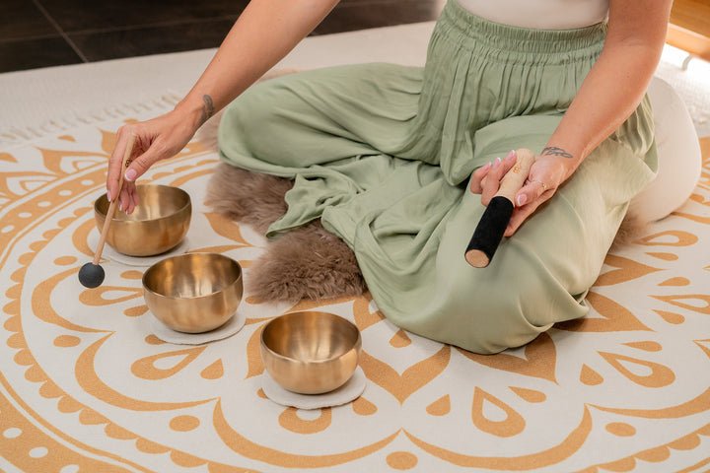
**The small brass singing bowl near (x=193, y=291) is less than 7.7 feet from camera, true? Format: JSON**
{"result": true}

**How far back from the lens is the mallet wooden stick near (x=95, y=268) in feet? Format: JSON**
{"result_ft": 4.9}

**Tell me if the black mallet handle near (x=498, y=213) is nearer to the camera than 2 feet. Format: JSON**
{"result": false}

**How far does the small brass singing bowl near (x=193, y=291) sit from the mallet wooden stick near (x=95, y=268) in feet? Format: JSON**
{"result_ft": 0.4}

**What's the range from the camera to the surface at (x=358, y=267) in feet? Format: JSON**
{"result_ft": 5.2}

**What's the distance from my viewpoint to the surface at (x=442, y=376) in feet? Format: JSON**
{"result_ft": 4.7}

